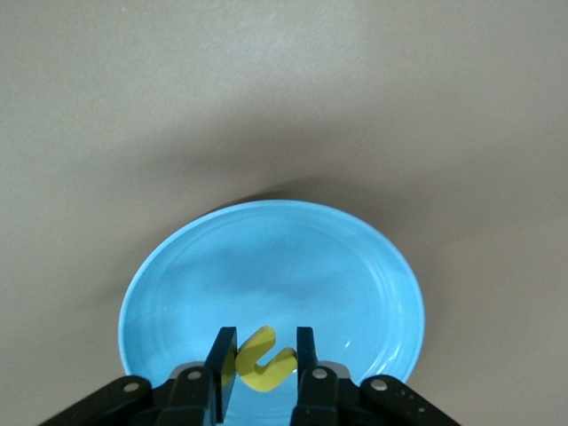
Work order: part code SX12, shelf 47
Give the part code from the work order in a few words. Part code SX12
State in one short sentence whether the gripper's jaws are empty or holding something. The jaws are holding a small yellow curved piece.
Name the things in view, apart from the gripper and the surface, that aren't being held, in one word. Plate
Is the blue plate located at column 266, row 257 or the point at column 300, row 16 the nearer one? The point at column 300, row 16.
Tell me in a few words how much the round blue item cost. Can't tell from the photo.
